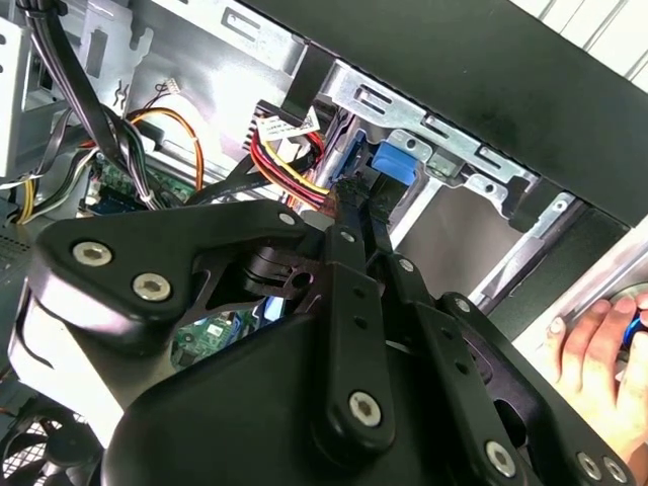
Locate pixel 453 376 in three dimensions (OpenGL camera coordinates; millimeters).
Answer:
(26, -27, -80)

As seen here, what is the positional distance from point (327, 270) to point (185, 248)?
34mm

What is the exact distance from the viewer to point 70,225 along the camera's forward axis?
0.239 feet

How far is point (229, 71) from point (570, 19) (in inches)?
9.12

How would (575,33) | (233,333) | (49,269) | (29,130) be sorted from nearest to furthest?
(49,269)
(29,130)
(575,33)
(233,333)

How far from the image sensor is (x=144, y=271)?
0.072m

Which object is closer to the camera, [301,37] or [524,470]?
[524,470]

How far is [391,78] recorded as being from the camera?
12.3cm

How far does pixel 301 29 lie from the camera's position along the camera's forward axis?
0.118 m

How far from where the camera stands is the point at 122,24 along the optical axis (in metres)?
0.221

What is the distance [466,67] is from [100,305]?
115 millimetres

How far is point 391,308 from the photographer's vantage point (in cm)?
11.2

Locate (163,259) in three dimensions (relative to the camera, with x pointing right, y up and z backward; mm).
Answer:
(-30, -4, -77)

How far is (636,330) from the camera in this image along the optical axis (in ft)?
1.099

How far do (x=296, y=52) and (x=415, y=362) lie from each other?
0.320 feet

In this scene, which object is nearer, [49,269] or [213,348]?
[49,269]

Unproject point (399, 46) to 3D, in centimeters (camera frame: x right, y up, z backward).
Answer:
(2.3, 5.8, -11.8)

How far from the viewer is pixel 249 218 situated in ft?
0.341

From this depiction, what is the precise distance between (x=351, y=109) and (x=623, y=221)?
0.103m

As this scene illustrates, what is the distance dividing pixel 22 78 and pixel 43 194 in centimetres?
22.0

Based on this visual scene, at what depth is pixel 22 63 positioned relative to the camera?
0.140 m

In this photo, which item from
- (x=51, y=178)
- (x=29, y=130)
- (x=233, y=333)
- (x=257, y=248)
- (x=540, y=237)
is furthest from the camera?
(x=233, y=333)

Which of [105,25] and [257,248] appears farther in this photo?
[105,25]
